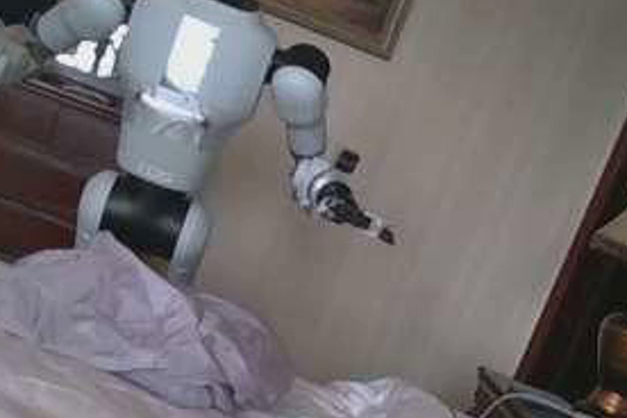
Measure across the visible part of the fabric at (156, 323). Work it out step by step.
Actual span ~ 44.5 cm
Endpoints: (17, 265), (291, 381)
Span in the image = sqrt((291 - 17)**2 + (381 - 265)**2) = 298 px
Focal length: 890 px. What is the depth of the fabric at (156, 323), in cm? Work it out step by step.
Depth = focal length * actual span / span in the image = 890 * 44.5 / 298 = 132.9 cm
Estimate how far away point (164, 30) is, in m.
1.662
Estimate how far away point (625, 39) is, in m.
3.416
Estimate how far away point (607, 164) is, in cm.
350.0
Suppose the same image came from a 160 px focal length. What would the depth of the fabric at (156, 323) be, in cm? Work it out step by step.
Depth = focal length * actual span / span in the image = 160 * 44.5 / 298 = 23.9 cm
